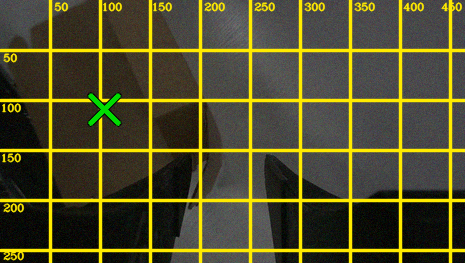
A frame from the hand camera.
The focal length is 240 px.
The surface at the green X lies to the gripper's left.
